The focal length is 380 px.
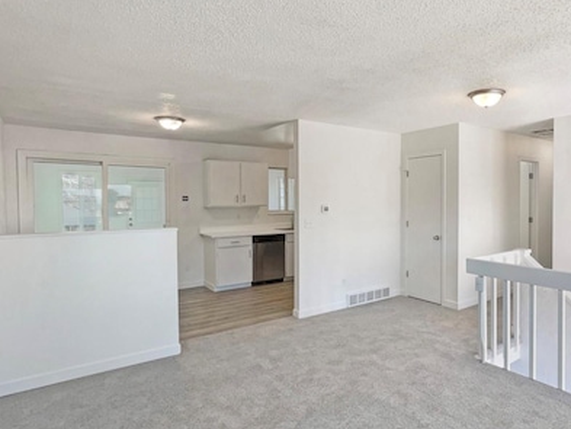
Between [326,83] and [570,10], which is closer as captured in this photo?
[570,10]

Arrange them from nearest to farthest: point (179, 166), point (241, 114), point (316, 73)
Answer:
point (316, 73) < point (241, 114) < point (179, 166)

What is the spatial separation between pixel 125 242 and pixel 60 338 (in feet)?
2.92

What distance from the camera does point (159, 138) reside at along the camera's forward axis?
6500mm

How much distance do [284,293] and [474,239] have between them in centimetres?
301

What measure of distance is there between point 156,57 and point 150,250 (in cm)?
172

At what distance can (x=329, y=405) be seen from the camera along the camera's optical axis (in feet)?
8.63

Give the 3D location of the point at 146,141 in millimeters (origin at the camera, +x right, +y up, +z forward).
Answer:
(-2091, 1126, 6455)

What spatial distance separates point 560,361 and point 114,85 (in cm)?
426

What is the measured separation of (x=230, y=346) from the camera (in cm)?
389

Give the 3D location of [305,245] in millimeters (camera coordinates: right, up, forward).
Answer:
(299, -390, 4800)

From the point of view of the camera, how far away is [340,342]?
378 centimetres

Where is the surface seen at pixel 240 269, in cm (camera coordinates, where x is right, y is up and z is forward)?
(-68, -93, 656)

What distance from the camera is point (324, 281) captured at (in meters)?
4.94

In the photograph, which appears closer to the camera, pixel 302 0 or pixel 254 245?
pixel 302 0

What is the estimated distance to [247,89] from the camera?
360 cm

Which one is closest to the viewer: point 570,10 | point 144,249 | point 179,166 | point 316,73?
point 570,10

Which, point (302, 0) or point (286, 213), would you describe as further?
point (286, 213)

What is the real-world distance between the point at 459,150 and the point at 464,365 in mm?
2794

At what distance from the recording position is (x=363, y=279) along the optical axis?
5.27 meters

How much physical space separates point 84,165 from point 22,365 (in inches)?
141

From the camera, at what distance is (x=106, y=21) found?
92.6 inches

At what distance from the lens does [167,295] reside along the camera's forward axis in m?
3.83
